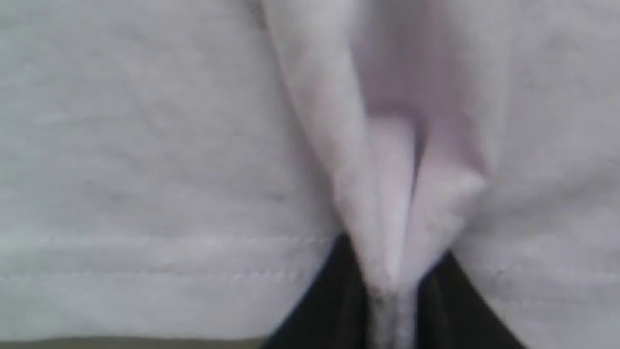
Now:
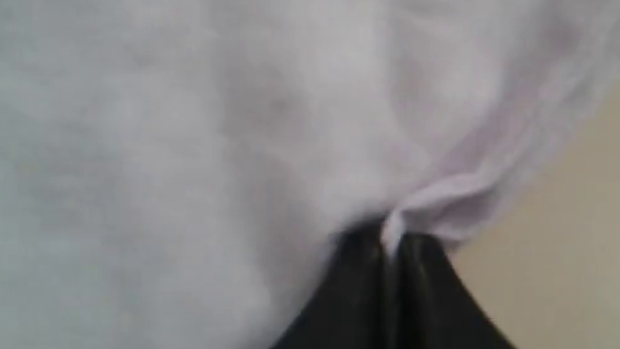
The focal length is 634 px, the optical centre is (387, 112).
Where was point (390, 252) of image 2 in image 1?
on the gripper
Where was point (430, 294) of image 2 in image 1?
on the gripper
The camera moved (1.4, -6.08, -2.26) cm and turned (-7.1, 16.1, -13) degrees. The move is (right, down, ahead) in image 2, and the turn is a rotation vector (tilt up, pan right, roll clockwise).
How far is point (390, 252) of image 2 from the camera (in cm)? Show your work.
Match in image 1: it moves with the camera, so can't triangulate
Depth by eye ≈ 10.8 cm
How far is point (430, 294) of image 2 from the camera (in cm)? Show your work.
Match in image 1: it moves with the camera, so can't triangulate
Depth by eye ≈ 9.2 cm
